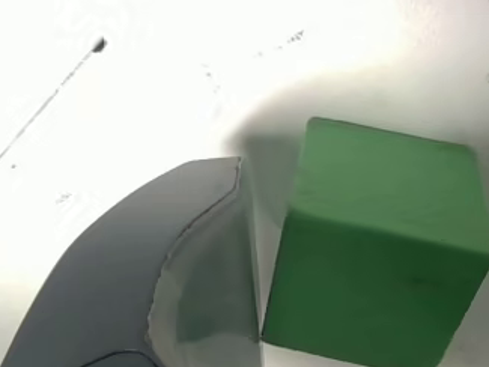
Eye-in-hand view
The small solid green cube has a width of 3.8 centimeters.
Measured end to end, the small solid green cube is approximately 5.4 centimeters.
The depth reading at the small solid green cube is 11.0 centimeters.
